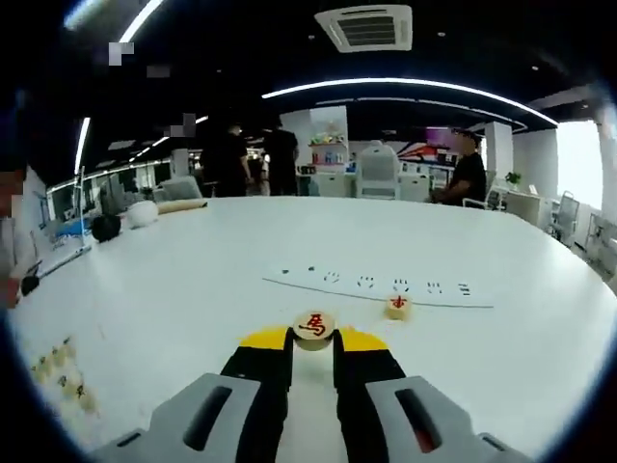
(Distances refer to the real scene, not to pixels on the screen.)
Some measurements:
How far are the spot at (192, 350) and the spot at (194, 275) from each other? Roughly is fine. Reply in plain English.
The direct distance between the spot at (192, 350) and the spot at (194, 275) works out to 15 centimetres.
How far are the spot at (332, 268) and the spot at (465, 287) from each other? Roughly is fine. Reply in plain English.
The direct distance between the spot at (332, 268) and the spot at (465, 287) works out to 18 centimetres.
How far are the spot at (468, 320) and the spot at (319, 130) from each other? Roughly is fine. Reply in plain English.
The direct distance between the spot at (468, 320) and the spot at (319, 130) works out to 404 centimetres.
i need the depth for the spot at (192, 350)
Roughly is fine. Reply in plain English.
The spot at (192, 350) is at a depth of 13 centimetres.
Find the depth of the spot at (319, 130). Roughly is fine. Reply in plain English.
The z-distance from the camera to the spot at (319, 130) is 360 centimetres.
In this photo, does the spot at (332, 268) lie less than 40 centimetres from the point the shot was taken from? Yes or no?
Yes
